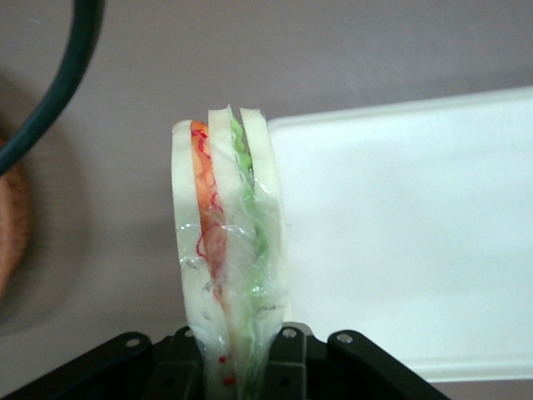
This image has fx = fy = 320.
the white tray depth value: 12 inches
